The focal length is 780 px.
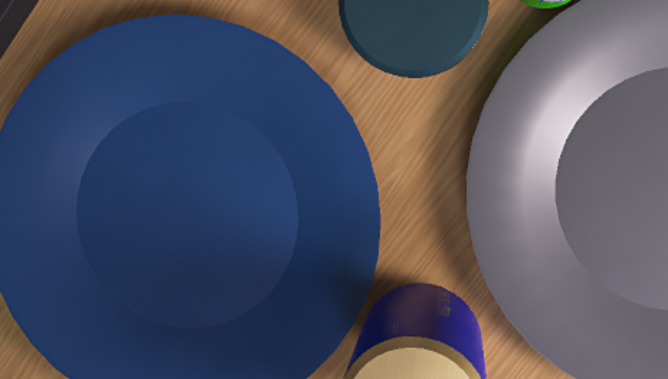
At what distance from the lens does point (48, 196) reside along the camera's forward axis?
19.68 inches

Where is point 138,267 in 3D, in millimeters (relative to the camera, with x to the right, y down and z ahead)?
(-123, 48, 503)

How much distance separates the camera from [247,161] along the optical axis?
483mm

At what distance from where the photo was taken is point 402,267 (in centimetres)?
48.2

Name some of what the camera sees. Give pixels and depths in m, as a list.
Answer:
- can (413, 2): 0.425 m

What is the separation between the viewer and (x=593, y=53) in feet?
1.430

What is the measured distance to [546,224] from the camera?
0.458 m

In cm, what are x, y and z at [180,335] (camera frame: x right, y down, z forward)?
(-9.6, 9.1, 50.3)

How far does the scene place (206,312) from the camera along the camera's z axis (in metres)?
0.500

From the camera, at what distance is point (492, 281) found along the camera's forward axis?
453 mm

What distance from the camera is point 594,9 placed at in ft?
1.395
